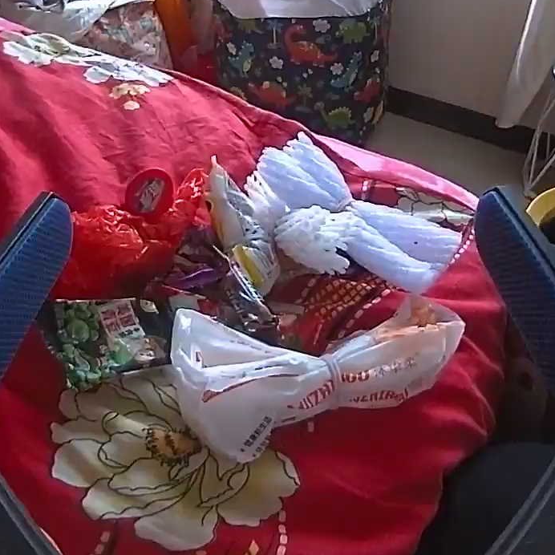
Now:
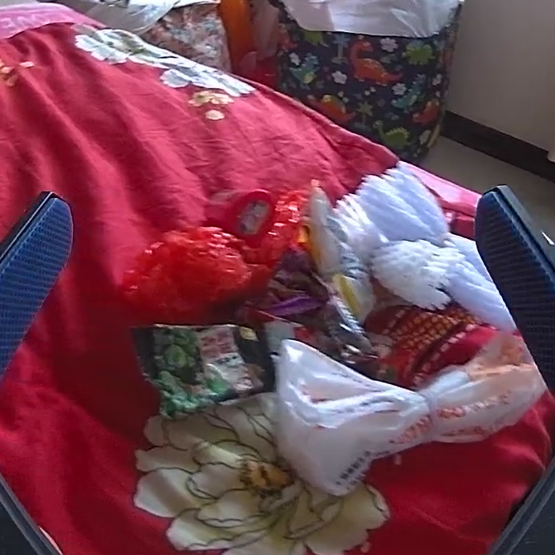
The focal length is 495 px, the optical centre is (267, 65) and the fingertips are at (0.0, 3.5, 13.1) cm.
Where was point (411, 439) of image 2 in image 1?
[315, 404]
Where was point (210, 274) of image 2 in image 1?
[105, 250]
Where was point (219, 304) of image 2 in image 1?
[120, 279]
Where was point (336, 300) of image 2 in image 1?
[236, 270]
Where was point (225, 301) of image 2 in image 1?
[126, 277]
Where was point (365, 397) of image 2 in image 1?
[260, 362]
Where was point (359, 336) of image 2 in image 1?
[258, 304]
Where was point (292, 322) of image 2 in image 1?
[196, 294]
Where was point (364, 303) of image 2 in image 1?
[267, 272]
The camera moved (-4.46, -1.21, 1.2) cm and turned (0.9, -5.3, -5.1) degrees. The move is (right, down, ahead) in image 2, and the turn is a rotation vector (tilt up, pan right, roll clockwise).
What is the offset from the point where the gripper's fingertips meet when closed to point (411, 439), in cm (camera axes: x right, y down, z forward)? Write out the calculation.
In image 1: (315, 404)
Lens distortion: too large to triangulate
Estimated depth: about 18.7 cm
Right of the camera: about 7.2 cm
Down from the camera: about 18.7 cm
Offset = (right, down, depth) - fingertips = (7.2, 18.7, 18.7) - (0.0, 3.5, 13.1) = (7.2, 15.2, 5.6) cm
Would the fingertips close on that exact spot? no
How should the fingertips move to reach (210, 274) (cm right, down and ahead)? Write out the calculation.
In image 1: (105, 250)
Lens distortion: too large to triangulate
Estimated depth: about 24.3 cm
Right of the camera: about -3.0 cm
Down from the camera: about 11.0 cm
Offset = (right, down, depth) - fingertips = (-3.0, 11.0, 24.3) - (0.0, 3.5, 13.1) = (-3.0, 7.5, 11.2) cm
Would the fingertips close on that exact spot? no
